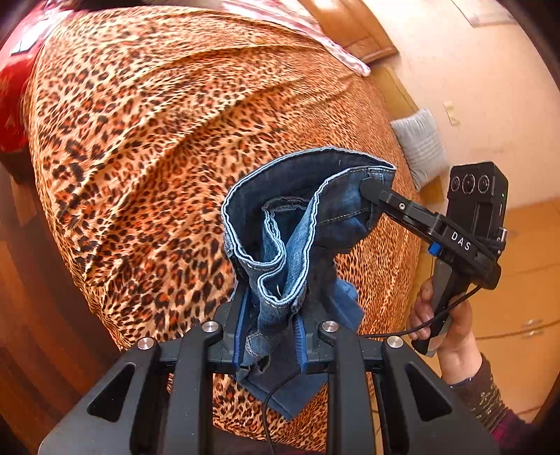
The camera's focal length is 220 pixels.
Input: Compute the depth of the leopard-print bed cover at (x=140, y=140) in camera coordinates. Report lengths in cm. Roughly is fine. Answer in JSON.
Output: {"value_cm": 18}
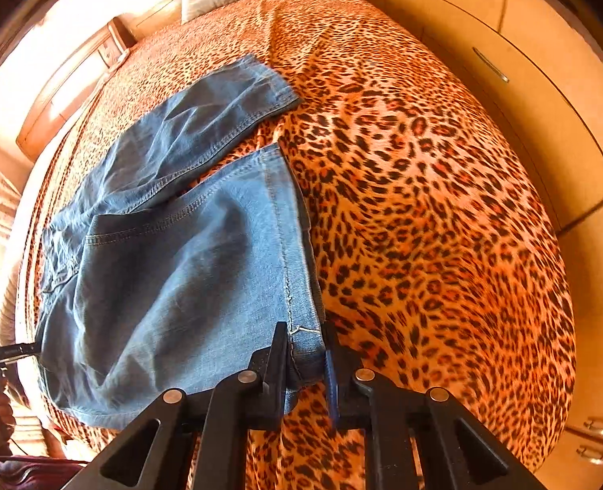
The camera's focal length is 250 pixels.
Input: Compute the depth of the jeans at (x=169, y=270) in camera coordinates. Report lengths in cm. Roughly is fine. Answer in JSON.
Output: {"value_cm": 21}
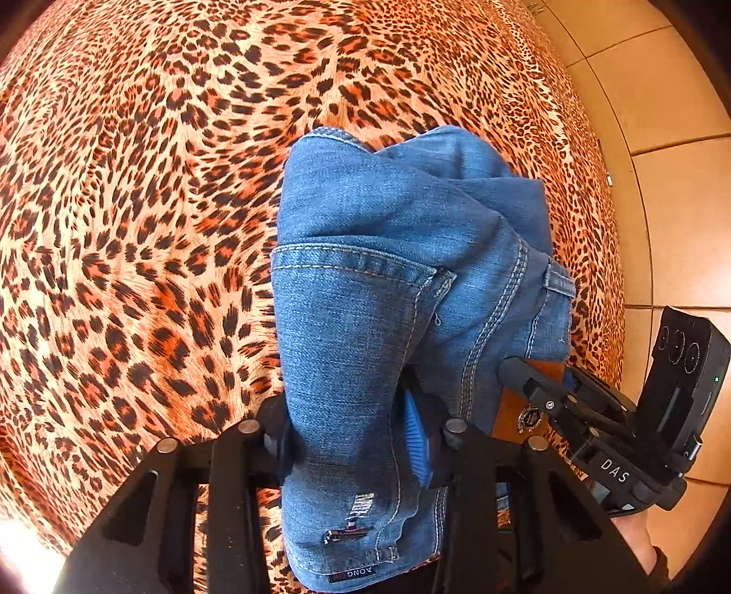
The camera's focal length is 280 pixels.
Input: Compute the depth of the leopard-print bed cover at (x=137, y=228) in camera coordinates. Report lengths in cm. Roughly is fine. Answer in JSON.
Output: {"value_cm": 11}
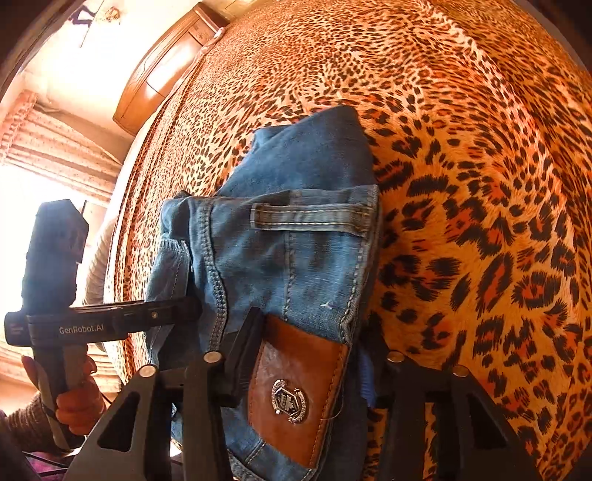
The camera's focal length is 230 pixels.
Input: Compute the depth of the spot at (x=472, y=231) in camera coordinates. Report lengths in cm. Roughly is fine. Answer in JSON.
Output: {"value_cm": 10}
